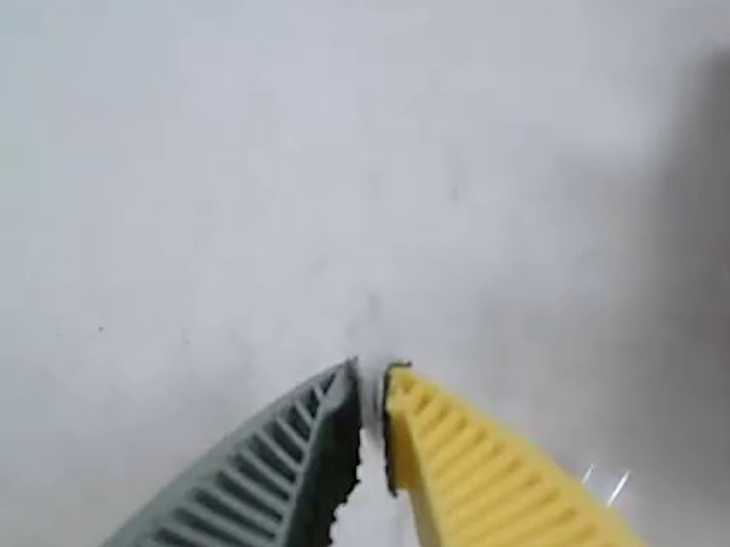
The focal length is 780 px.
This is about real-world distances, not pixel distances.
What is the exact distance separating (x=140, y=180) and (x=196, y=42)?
0.264ft

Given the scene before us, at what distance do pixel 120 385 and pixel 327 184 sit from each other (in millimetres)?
102

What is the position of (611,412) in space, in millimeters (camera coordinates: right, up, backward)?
(72, -41, -228)

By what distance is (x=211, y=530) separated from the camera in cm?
9.6

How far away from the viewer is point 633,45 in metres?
0.32

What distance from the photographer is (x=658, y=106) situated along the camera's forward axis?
29.7 centimetres

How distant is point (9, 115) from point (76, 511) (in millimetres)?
184

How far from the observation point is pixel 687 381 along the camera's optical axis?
0.23m

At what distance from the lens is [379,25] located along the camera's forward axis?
0.34 meters

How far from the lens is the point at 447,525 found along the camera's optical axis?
0.10 meters

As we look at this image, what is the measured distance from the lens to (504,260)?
265 millimetres

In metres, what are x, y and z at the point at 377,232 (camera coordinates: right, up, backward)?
(0.005, 0.015, -0.279)

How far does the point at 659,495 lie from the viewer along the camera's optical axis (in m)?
0.21

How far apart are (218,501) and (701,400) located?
17.3 centimetres

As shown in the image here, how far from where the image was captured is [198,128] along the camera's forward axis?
32.2 cm

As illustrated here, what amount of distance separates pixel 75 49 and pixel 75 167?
73 millimetres

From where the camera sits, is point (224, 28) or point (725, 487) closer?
point (725, 487)

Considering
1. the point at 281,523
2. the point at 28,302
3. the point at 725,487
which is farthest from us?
the point at 28,302

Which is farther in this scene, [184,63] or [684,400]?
[184,63]

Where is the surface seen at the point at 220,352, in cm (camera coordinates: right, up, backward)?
(-4.7, -2.5, -25.9)

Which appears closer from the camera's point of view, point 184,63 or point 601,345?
point 601,345

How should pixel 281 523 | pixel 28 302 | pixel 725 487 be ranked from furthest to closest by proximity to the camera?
pixel 28 302 → pixel 725 487 → pixel 281 523

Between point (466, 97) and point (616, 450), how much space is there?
15.6 centimetres
